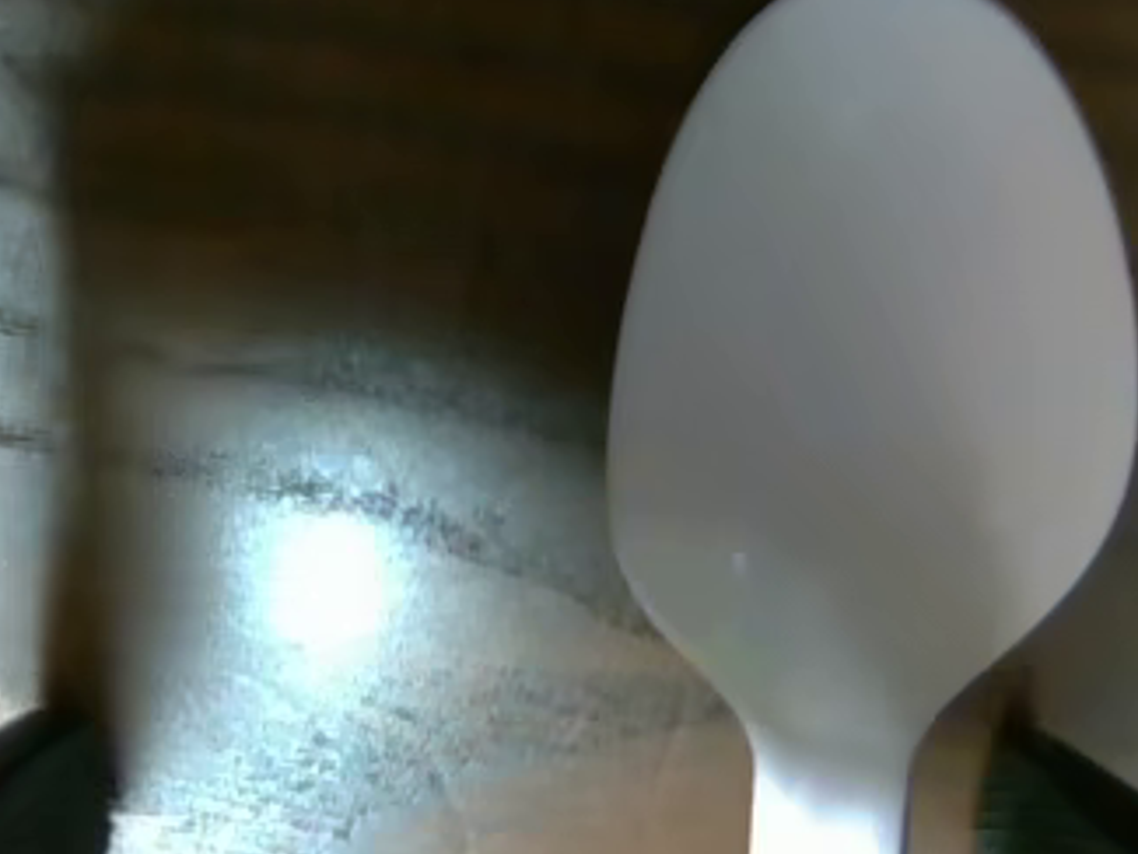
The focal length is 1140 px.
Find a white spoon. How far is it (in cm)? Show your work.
Location: (880, 376)
Endpoints: (611, 495), (1122, 495)
Size in the image = 1122 - 611 = 511 px
Actual size ≈ 3.6 cm
Distance = focal length * actual size / size in the image = 1140 * 3.6 / 511 = 8.0 cm
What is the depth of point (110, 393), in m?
0.081
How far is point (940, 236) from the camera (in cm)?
7.1
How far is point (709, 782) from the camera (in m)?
0.097
